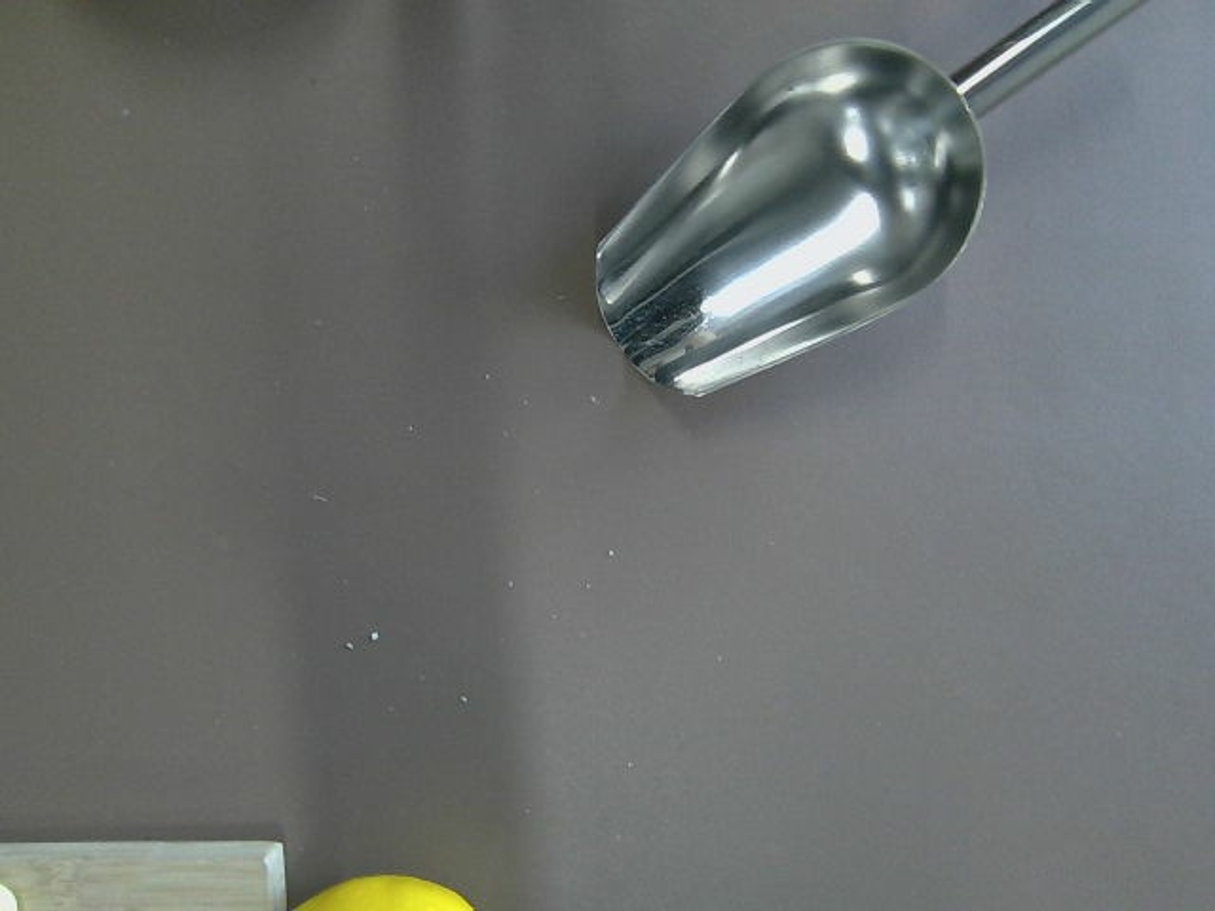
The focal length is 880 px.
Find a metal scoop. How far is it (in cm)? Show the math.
Pixel: (828, 194)
Endpoints: (773, 68), (957, 252)
Apparent size = sqrt((957 - 773)^2 + (252 - 68)^2) = 260 px
True size: about 9.4 cm
Depth = focal length * true size / apparent size = 880 * 9.4 / 260 = 31.8 cm
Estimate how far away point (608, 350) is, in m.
0.355
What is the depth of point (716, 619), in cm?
35.7
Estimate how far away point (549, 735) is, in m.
0.360
